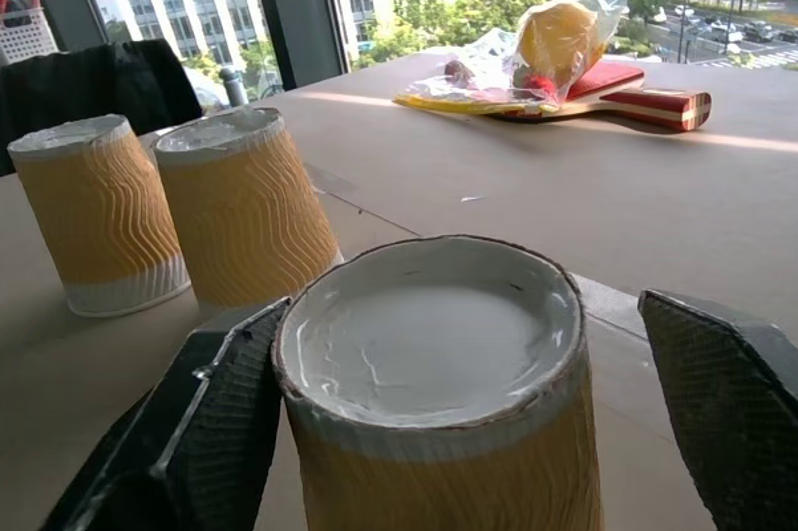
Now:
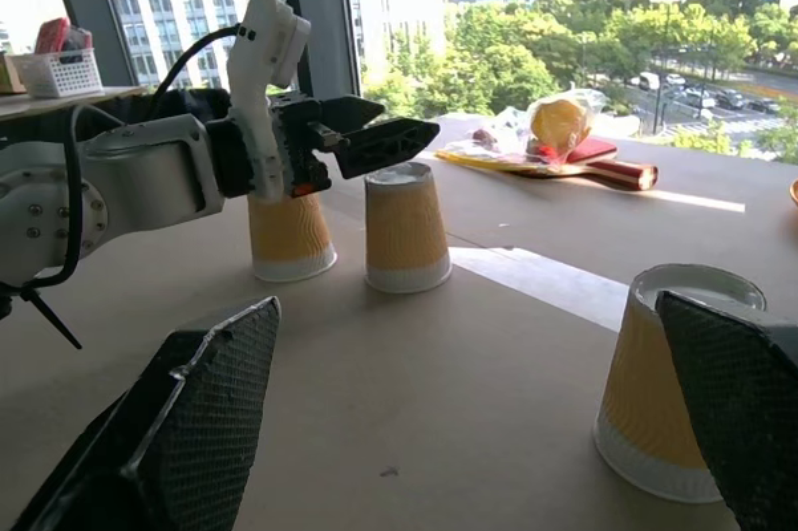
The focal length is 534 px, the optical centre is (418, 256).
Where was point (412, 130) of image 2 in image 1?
moved
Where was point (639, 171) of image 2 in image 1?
[682, 102]
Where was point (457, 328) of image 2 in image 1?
hidden
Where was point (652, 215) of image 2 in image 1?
[707, 169]
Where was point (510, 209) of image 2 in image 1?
[483, 172]
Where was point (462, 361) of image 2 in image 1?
hidden
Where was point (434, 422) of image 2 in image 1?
out of view
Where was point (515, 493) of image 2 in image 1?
out of view
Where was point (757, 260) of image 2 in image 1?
out of view
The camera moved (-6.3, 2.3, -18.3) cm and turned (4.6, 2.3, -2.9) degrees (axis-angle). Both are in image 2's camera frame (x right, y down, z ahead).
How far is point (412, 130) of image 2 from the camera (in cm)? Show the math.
Same point in image 1: it moved, so can't triangulate
Estimated depth ≈ 36.6 cm
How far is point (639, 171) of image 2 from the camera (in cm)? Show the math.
Same point in image 1: (682, 102)
Lens distortion: small
Without the rotation = (682, 102) rotated by (-4.6, -2.3, 2.9) degrees = (657, 162)
Disparity in x = 657 − 639 = 18 px
Pixels from centre = 657 − 418 = 239 px
Depth = (focal length × move right − pixels from centre × move ahead) / disparity = (534 × (-6.3) − 239 × (-18.3)) / 18 = (-3364.2 − (-4373.7)) / 18 = 1009.5 / 18 = 56.1 cm
